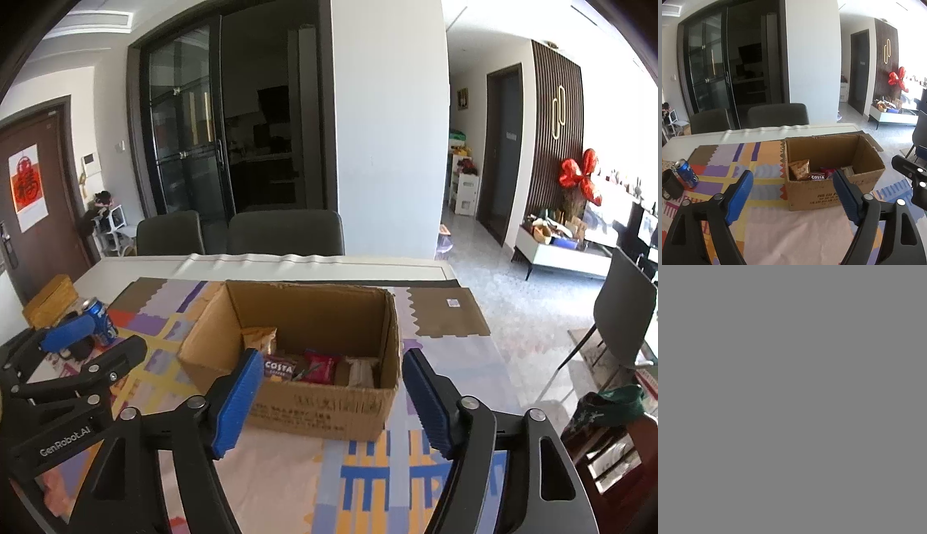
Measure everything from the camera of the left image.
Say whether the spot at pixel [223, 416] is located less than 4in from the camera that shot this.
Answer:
yes
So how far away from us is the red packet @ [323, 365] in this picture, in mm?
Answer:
about 355mm
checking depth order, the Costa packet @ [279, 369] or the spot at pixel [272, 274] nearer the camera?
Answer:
the Costa packet @ [279, 369]
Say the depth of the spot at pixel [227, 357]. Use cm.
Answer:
about 34.3cm
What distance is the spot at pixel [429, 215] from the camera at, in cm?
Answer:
about 133.2cm
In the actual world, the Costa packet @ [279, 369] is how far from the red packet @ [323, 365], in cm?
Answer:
about 6.5cm
